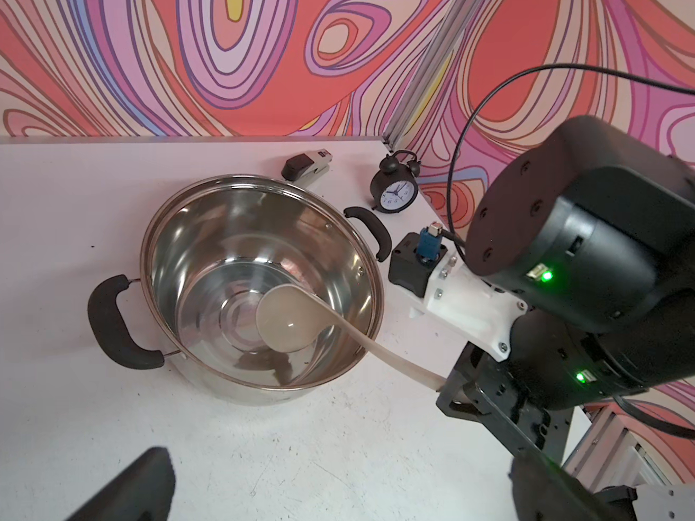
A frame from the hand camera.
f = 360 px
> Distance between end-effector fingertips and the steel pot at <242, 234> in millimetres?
Approximately 407 mm
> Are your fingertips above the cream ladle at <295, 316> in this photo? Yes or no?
No
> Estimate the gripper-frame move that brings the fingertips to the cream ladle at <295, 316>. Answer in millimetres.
Left 56 mm, down 136 mm and forward 273 mm
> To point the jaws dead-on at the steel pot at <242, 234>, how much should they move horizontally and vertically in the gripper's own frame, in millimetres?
Left 134 mm and down 84 mm
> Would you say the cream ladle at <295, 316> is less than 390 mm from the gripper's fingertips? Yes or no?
Yes
